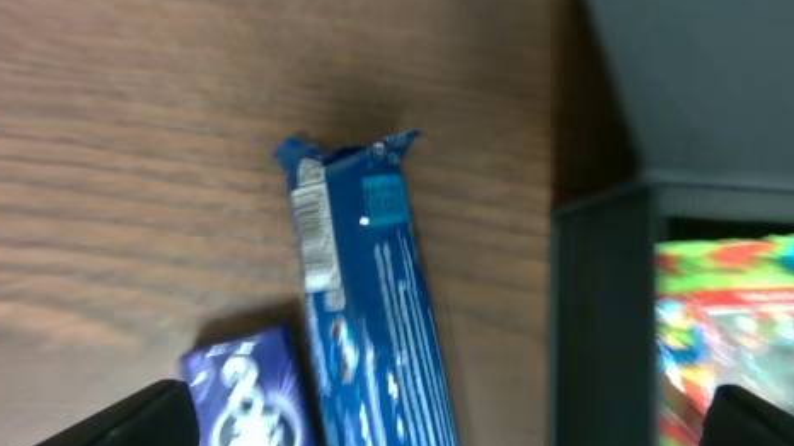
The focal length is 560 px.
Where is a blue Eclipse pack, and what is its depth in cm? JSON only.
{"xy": [385, 409], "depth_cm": 18.8}
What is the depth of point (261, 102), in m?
0.231
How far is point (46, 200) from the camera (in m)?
0.212
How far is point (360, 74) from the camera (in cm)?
24.0
